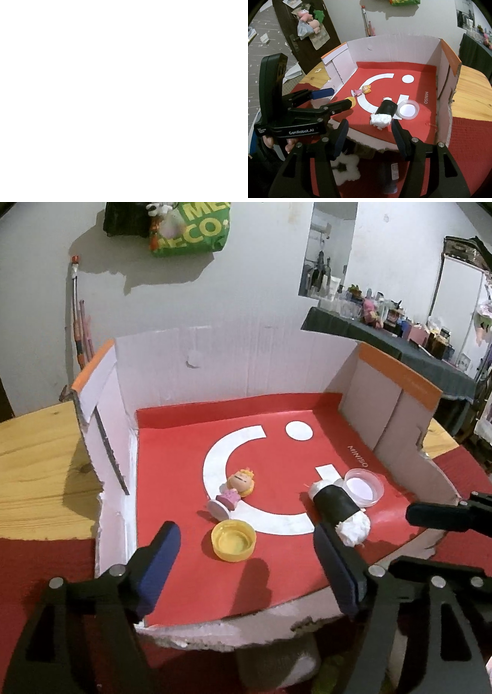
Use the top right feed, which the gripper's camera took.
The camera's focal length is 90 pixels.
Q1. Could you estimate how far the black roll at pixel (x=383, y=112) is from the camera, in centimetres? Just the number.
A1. 16.0

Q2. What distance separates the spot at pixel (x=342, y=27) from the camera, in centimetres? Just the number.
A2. 112.4

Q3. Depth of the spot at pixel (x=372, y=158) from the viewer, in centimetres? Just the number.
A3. 12.4

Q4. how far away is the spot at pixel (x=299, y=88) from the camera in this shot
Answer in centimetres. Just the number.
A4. 41.3

